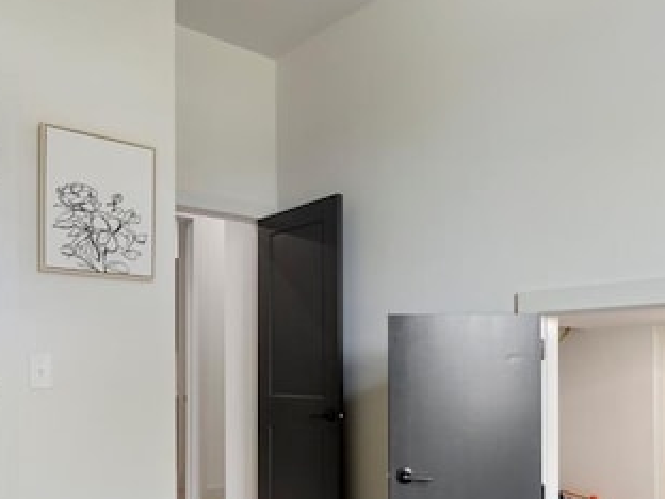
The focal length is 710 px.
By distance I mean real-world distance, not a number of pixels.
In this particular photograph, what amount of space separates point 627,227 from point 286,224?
2.18 metres

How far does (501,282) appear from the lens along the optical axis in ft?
10.5

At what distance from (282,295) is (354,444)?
1010 millimetres

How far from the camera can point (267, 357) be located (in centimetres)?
446

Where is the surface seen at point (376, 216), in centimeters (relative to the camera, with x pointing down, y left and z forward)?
(-18, -25, 394)

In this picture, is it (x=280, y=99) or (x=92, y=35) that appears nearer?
(x=92, y=35)

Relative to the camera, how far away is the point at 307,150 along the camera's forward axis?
4467mm

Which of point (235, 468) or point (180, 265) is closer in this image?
point (235, 468)

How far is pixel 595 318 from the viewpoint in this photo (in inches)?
122

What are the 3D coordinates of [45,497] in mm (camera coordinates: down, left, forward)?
(939, 1075, 2696)

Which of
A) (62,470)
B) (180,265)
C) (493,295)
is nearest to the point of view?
(62,470)

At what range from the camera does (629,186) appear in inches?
107

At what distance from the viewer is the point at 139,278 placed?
9.90ft

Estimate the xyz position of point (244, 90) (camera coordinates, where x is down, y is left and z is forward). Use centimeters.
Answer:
(-99, 55, 465)

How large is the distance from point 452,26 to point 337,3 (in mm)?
806

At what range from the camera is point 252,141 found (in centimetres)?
463

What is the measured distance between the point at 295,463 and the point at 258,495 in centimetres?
47

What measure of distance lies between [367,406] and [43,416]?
177 cm

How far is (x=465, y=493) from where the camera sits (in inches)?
112

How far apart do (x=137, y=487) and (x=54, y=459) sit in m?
0.37

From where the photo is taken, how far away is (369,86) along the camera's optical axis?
405cm

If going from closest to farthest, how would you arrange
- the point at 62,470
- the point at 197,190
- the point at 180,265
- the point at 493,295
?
1. the point at 62,470
2. the point at 493,295
3. the point at 197,190
4. the point at 180,265

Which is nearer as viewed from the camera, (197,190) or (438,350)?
(438,350)
